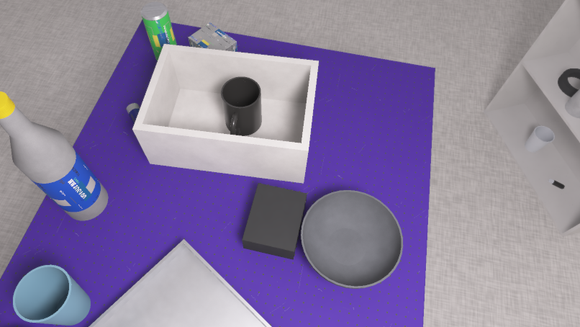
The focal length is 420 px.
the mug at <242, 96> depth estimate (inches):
34
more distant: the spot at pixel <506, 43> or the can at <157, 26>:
spot at pixel <506, 43>
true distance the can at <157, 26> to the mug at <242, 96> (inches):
9
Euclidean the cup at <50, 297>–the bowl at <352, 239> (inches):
20
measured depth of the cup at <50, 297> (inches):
26
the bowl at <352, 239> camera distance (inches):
30
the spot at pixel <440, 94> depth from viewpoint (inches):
69
